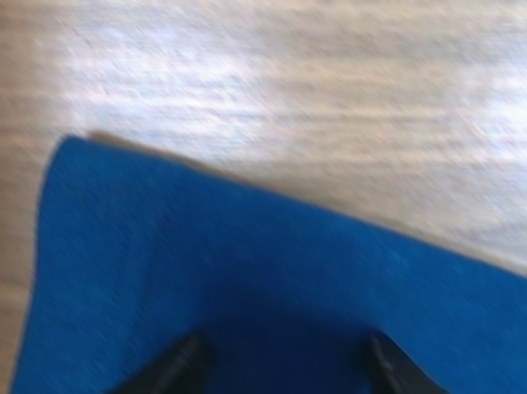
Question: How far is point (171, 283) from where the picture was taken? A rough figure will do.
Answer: 6 inches

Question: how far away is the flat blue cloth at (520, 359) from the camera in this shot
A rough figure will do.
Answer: 6 inches

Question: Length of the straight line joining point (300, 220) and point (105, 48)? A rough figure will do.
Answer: 2 inches

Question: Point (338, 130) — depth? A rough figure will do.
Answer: 6 inches

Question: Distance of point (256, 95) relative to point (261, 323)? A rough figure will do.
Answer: 2 inches

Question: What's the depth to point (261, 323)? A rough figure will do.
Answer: 6 inches

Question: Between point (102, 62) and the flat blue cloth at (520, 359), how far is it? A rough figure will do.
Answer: 5 inches

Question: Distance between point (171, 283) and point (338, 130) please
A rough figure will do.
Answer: 2 inches

